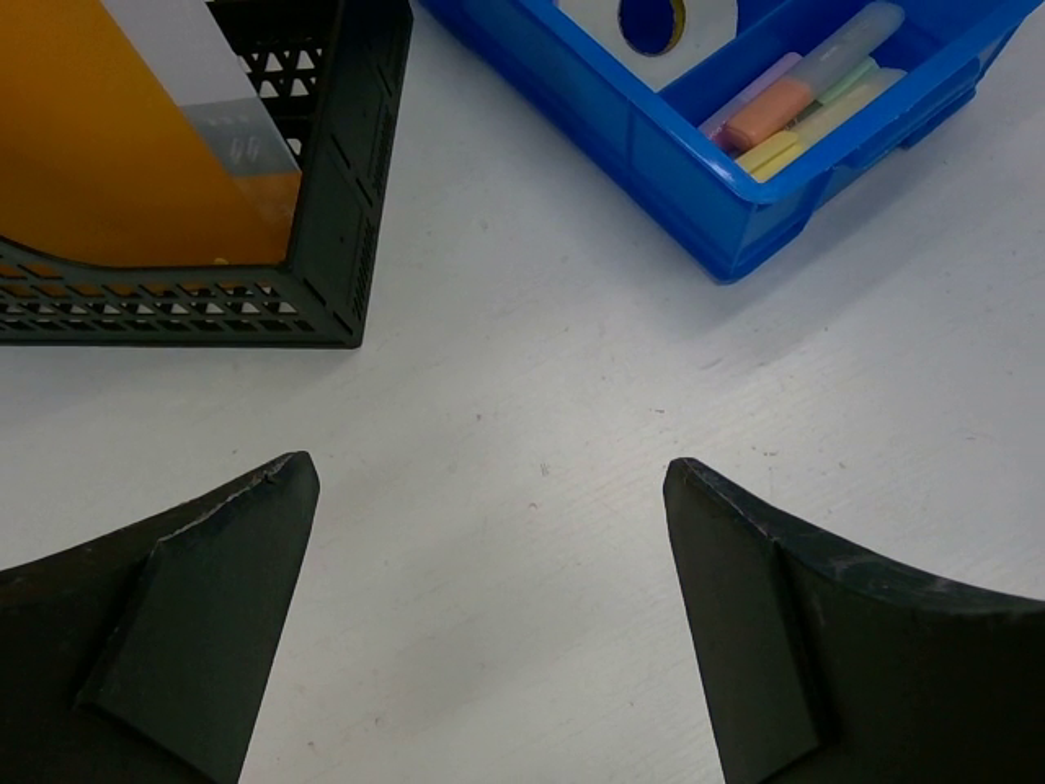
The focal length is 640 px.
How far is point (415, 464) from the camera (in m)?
0.337
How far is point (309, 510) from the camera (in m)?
0.150
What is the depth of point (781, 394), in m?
0.321
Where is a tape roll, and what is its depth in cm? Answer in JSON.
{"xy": [662, 41], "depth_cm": 35.2}
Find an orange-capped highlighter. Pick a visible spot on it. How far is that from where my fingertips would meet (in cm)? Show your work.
Where the fingertips would meet: pixel (487, 470), depth: about 14.9 cm
Orange-capped highlighter: pixel (846, 53), depth: about 33.8 cm
Ahead = object depth - fingertip depth = 33.8 - 14.9 = 18.9 cm
Right of the fingertips: about 18.5 cm
Down from the fingertips: about -20.1 cm
Straight-line distance = sqrt(ahead^2 + right^2 + down^2) = sqrt(18.9^2 + 18.5^2 + (-20.1)^2) = 33.2 cm
